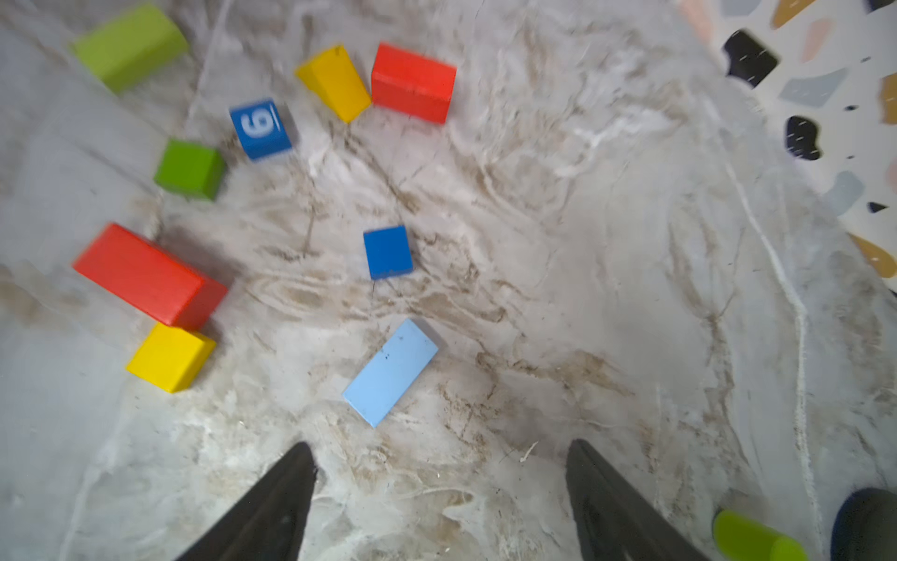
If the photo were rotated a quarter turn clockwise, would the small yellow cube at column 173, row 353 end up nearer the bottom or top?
top
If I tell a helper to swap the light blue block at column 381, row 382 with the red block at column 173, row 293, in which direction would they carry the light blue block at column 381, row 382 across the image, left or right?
left
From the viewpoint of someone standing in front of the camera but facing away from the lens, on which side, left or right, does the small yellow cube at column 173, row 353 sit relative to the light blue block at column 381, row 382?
left
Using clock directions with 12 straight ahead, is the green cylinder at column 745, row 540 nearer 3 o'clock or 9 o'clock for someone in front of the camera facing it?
9 o'clock
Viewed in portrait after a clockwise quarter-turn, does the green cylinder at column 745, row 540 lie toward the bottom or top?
bottom
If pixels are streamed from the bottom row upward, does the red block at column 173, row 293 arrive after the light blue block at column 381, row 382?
yes
